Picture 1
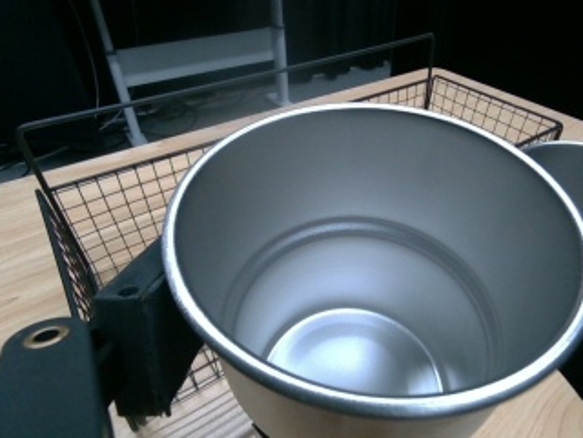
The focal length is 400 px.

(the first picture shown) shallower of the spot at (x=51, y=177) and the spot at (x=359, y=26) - The spot at (x=51, y=177).
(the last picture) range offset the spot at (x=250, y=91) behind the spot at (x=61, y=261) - 6.6 feet.
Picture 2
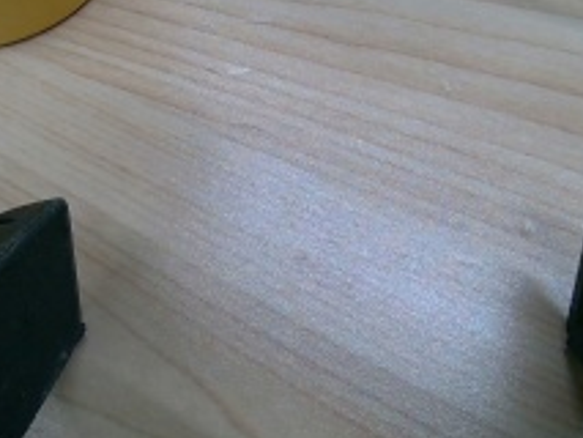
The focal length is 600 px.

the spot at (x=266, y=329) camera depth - 0.3 feet.
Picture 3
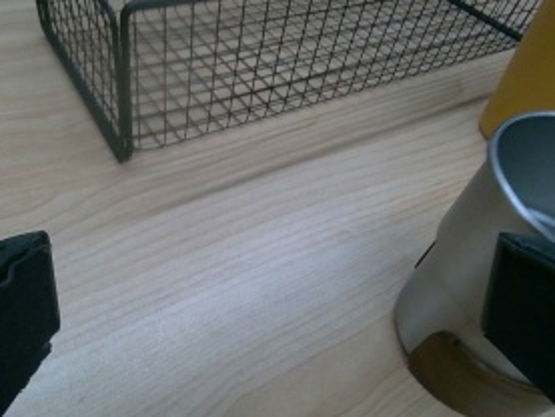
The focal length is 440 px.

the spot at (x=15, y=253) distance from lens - 0.2 feet.
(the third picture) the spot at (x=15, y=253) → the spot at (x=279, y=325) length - 0.4 feet.
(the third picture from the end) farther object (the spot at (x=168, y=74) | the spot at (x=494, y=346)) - The spot at (x=168, y=74).
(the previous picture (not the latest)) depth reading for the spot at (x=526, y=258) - 0.4 feet.
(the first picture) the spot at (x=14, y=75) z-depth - 4.7 feet.
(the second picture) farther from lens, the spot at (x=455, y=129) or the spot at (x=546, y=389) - The spot at (x=455, y=129).
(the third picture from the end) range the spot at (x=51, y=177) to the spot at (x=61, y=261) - 0.8 feet.
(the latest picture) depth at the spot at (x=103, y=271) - 0.6 feet.
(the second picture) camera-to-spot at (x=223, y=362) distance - 0.3 feet.
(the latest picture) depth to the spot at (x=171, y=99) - 0.8 feet.
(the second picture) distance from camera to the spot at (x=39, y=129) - 0.4 feet.
